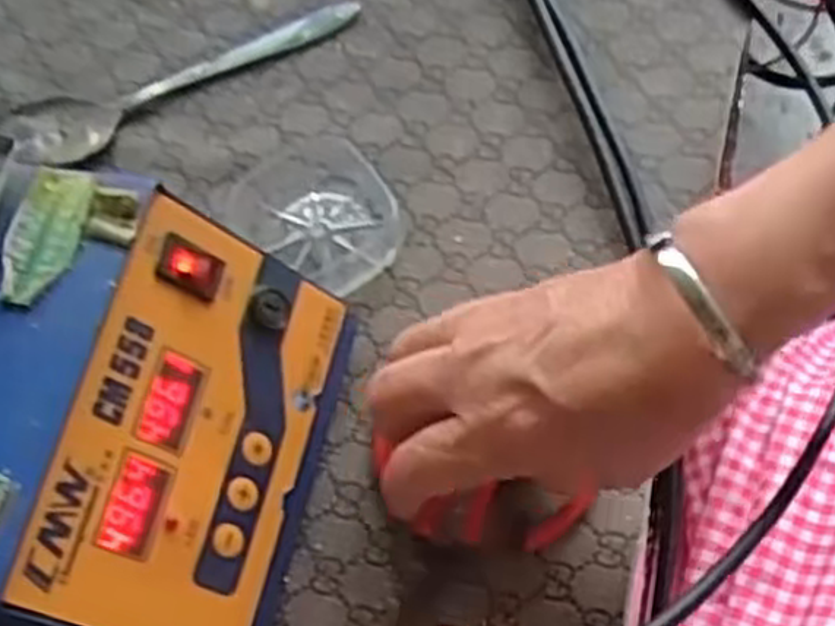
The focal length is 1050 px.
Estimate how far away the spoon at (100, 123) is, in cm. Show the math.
Opposite edges: (0, 132), (360, 13)
True span across the line of sight: about 15.3 cm
Span in pixels = sqrt((360 - 0)^2 + (132 - 13)^2) = 379 px
Distance = focal length * true span / span in pixels = 1050 * 15.3 / 379 = 42.4 cm
